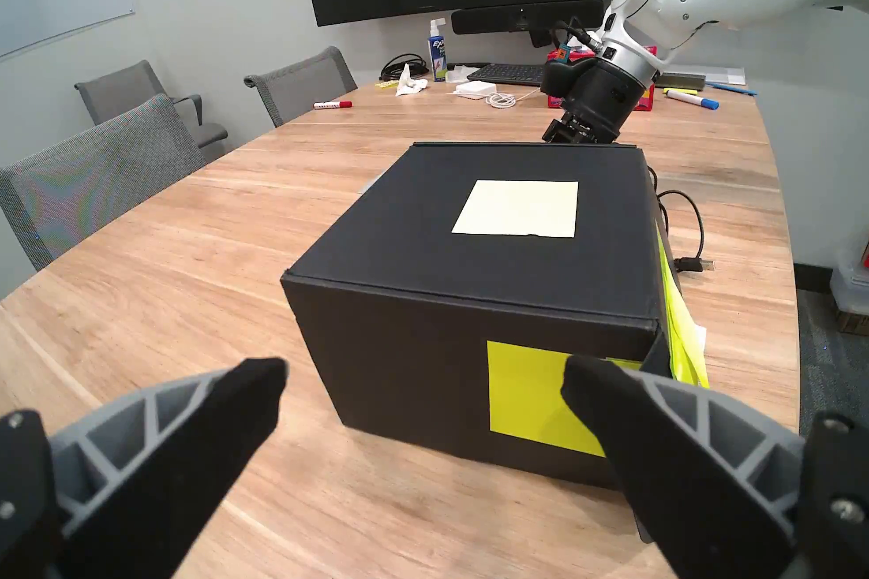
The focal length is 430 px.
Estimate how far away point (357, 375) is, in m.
0.28
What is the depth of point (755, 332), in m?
0.36
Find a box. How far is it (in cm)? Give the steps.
Position in the image: (477, 255)
Endpoints: (292, 310), (664, 316)
Span in the image = √((664 − 292)² + (316 − 310)²) = 372 px
Actual span ≈ 20.8 cm
Distance = focal length × actual span / span in the image = 430 × 20.8 / 372 = 24.0 cm
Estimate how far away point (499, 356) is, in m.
0.23
